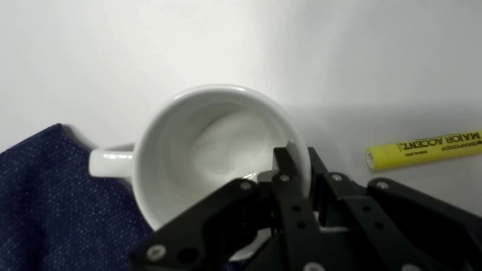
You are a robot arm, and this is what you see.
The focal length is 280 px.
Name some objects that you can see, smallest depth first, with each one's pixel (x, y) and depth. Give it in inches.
1. dark blue cloth: [54, 215], 8.3 in
2. yellow highlighter: [380, 157], 8.3 in

